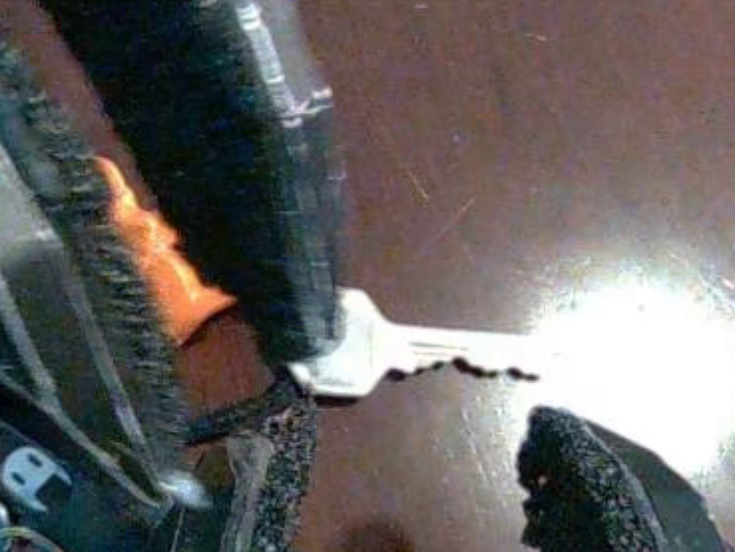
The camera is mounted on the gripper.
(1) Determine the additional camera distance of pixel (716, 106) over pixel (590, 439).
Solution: About 7.7 cm.
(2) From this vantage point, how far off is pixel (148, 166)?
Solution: Depth: 10.6 cm.
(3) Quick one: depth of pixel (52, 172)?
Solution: Looks like 7.7 cm.
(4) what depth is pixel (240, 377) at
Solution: Looks like 14.5 cm.
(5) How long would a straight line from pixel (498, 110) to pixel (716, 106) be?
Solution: approx 4.7 cm
